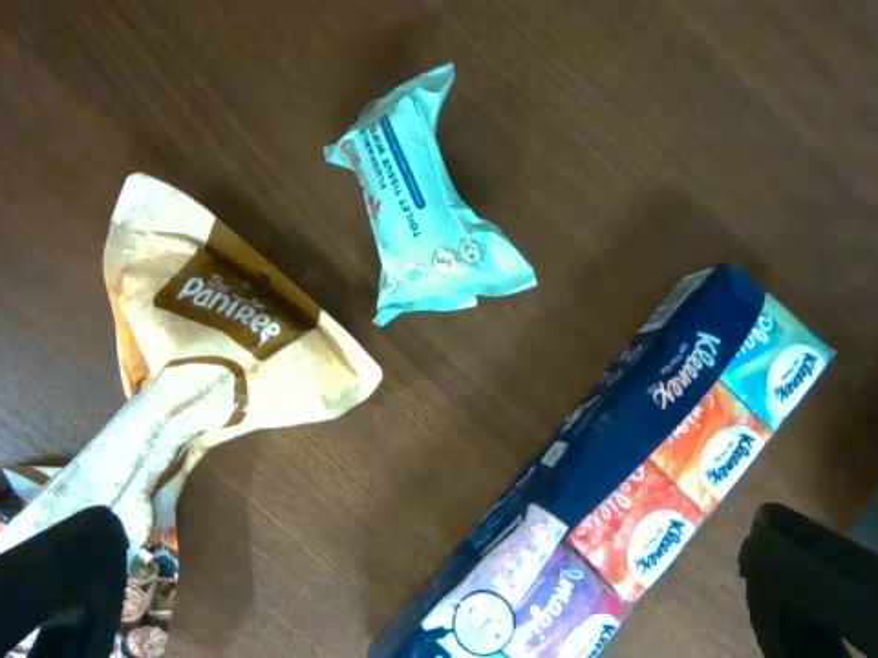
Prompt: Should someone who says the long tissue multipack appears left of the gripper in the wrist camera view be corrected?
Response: yes

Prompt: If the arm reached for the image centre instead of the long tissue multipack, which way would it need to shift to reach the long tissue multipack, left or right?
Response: right

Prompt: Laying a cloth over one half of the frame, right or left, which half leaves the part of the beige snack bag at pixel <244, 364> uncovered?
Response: right

